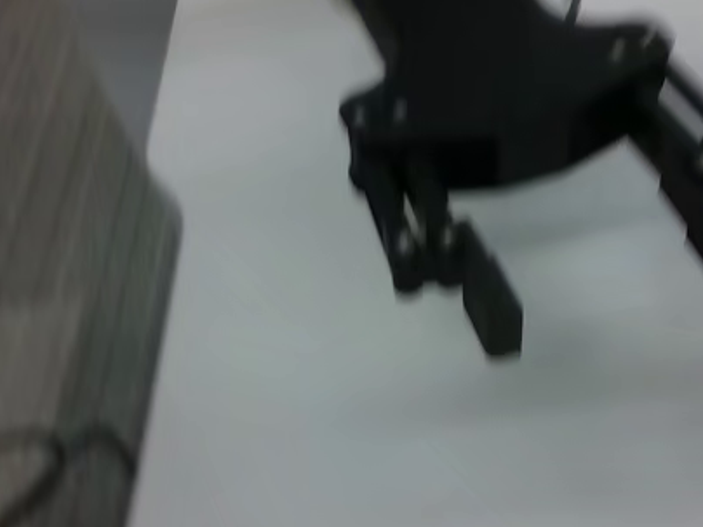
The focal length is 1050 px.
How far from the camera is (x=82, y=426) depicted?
1.38 meters

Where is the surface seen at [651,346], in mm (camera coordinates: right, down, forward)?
(103, 29, 357)

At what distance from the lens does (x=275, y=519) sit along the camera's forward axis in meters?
0.34

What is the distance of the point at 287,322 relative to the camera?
15.89 inches

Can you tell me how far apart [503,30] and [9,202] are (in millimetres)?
1586

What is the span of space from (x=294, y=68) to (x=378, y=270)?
0.16 meters

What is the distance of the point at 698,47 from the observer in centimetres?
47.1

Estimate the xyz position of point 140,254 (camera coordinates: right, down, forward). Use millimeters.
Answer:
(-311, -12, 1594)

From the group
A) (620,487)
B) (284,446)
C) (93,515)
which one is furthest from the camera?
(93,515)

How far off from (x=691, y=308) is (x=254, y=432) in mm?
160

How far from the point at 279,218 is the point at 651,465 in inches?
7.66

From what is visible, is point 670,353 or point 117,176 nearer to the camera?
point 670,353

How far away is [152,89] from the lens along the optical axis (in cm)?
99.0

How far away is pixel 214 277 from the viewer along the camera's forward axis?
431 millimetres

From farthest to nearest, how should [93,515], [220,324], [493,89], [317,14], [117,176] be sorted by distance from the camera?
[117,176]
[93,515]
[317,14]
[220,324]
[493,89]

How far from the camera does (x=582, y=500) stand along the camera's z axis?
0.32m

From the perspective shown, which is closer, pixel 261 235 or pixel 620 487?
pixel 620 487

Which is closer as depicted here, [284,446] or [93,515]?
[284,446]

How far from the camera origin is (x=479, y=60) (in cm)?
27.8

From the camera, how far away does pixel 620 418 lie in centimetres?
33.9

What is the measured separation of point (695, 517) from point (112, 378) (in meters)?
1.20

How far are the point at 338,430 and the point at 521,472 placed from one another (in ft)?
0.22

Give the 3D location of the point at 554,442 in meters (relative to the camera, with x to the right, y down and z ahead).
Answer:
(0.066, 0.058, 0.338)
